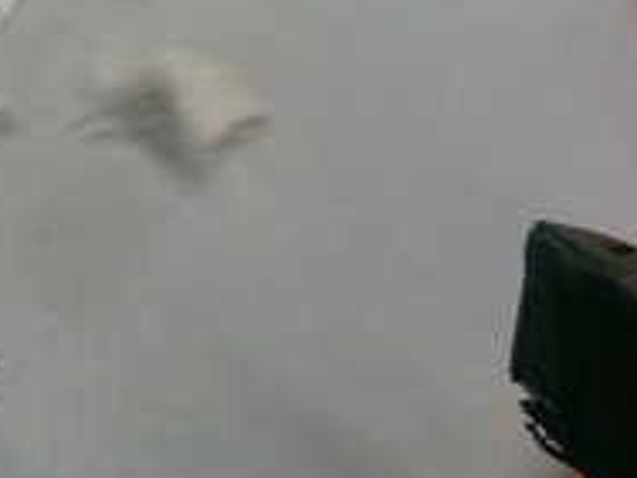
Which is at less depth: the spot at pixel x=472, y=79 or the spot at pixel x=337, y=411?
The spot at pixel x=337, y=411.
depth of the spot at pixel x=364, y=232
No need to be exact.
~18 centimeters.
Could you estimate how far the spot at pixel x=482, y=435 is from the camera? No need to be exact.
~17 centimeters.
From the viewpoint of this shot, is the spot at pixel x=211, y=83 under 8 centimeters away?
Nope.
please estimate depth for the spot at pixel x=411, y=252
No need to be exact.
~18 centimeters.
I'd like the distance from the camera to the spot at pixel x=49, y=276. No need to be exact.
~17 centimeters.
